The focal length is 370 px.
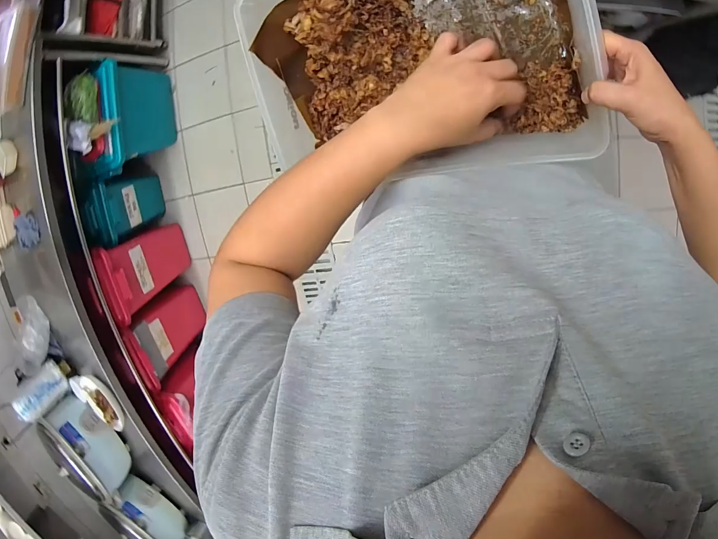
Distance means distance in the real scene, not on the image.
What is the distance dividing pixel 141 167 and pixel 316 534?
6.207ft

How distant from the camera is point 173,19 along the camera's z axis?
50.57 inches

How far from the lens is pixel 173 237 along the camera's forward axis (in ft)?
5.25

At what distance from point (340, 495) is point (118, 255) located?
1.50m

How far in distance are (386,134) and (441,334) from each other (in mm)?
198

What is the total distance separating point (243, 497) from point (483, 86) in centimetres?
36.0

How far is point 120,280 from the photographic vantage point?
1.25m

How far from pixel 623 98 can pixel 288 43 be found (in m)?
0.36

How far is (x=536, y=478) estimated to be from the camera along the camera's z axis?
12.7cm

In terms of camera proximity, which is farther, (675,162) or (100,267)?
(100,267)

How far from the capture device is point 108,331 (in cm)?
111.5

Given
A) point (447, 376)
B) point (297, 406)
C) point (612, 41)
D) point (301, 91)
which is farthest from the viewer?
point (301, 91)

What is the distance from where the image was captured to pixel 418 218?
0.723 feet

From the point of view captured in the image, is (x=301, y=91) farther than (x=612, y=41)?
Yes

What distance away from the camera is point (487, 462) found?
0.12 metres

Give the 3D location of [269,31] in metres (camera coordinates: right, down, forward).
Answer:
(-0.121, -0.274, 0.368)

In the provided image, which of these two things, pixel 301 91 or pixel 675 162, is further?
pixel 301 91

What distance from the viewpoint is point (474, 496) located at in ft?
0.39

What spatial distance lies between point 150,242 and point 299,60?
1.38 metres

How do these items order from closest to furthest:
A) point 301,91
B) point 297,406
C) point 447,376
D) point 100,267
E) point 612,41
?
point 447,376
point 297,406
point 612,41
point 301,91
point 100,267

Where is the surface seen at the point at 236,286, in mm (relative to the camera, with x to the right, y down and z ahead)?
(-117, 17, 339)

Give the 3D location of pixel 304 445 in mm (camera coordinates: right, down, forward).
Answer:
(-32, 91, 178)

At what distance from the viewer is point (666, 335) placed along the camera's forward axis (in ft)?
0.45
